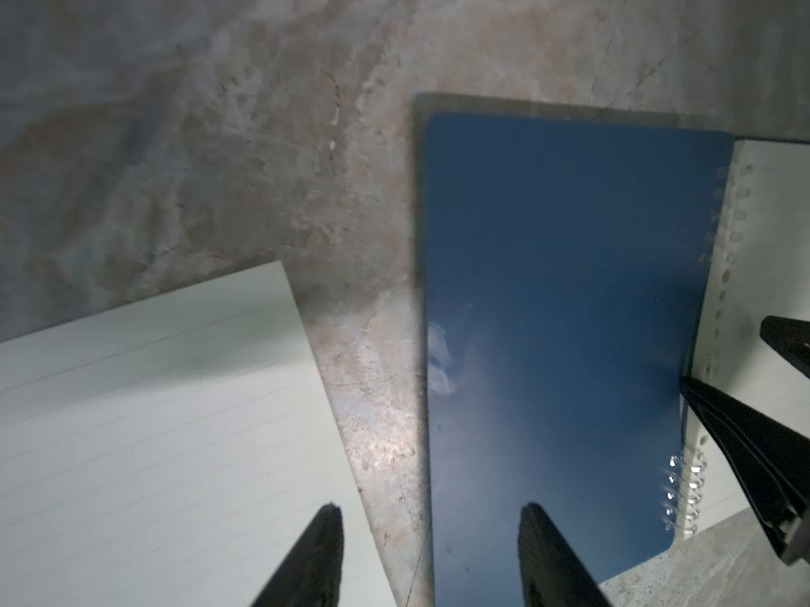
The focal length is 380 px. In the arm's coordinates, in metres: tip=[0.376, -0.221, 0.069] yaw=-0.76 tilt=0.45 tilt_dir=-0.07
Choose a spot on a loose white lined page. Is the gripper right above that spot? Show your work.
Loose white lined page: pixel (99, 455)
Spot straight below the gripper: (379, 412)
Gap right in the image ≈ -0.090 m
Gap up in the image ≈ 0.000 m
Image right, in the arm's axes = (cos(yaw), sin(yaw)) = (cos(-0.76), sin(-0.76)) = (0.725, -0.689)
Image up, in the arm's axes = (-sin(yaw), cos(yaw)) = (0.689, 0.725)
Move = gap right × image right + gap up × image up = -0.090 × (0.725, -0.689) + 0.000 × (0.689, 0.725) = (-0.065, 0.062) m
Goal = tip + move = (0.376, -0.221) + (-0.065, 0.062) = (0.311, -0.159) m
Length of the move = √((-0.065)² + 0.062²) = 0.090 m
Lined up (within 0.02 m)? 0.090 ≥ 0.02, so no
